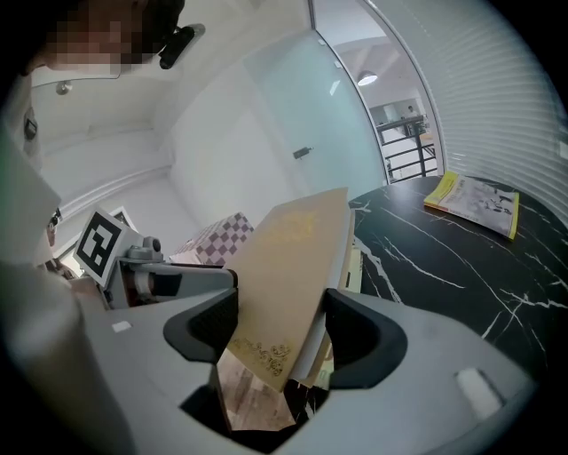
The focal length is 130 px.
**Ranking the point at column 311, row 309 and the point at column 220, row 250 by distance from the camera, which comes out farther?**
point at column 220, row 250

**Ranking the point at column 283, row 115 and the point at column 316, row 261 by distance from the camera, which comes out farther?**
point at column 283, row 115

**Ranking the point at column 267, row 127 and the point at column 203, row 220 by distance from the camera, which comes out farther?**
point at column 203, row 220

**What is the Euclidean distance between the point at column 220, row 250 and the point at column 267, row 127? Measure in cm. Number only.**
133.9

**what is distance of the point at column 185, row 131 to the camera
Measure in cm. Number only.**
147.0

